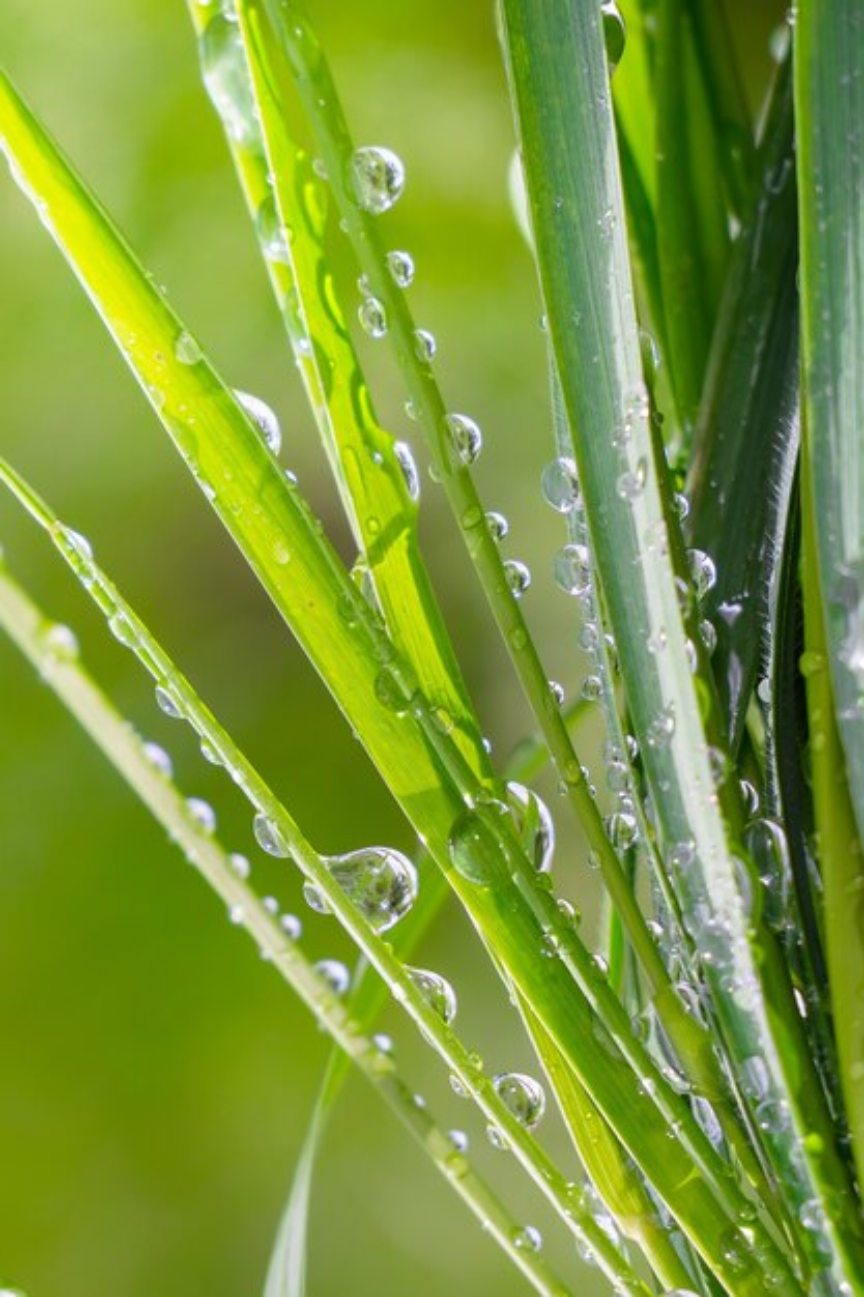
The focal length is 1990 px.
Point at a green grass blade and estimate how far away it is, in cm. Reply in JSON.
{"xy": [751, 423], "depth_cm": 9.6}
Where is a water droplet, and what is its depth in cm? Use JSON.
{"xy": [228, 77], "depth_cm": 9.2}
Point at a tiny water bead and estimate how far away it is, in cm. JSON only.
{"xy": [533, 825], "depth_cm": 9.0}
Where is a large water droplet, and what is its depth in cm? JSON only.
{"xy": [376, 883], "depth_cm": 9.1}
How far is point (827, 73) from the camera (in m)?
0.082
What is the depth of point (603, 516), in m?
0.082
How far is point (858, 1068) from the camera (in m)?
0.080
